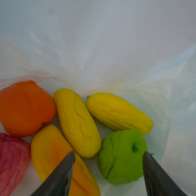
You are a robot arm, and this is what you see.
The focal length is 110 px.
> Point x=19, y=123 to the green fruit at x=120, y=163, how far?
13.3 centimetres
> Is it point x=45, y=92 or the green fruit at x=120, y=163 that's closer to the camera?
the green fruit at x=120, y=163
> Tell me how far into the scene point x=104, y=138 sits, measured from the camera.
16.5 centimetres
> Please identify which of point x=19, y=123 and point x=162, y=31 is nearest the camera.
point x=19, y=123
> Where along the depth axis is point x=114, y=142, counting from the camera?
14.7 centimetres
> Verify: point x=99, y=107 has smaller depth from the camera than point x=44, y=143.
no
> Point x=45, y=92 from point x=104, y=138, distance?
11.1 centimetres
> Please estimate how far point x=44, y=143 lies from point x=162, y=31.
35.6 centimetres
